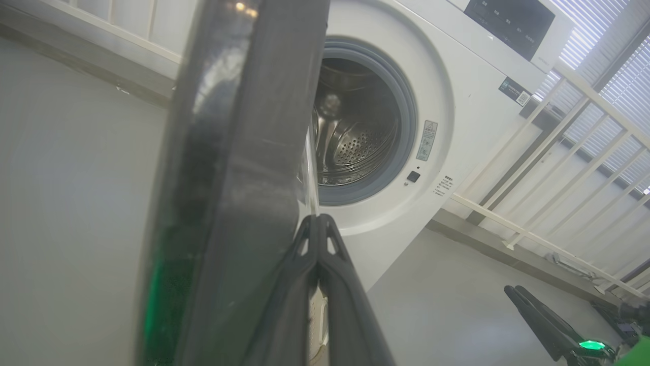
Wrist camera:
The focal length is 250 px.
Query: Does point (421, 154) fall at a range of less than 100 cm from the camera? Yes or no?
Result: yes
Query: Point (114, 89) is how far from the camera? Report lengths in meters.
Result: Depth: 1.096 m.
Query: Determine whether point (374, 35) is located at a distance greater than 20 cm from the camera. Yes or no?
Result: yes
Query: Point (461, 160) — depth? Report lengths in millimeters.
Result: Roughly 494 mm.
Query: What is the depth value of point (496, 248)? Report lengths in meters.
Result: Depth: 1.460 m.
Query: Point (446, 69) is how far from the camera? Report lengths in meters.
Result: 0.420 m from the camera.
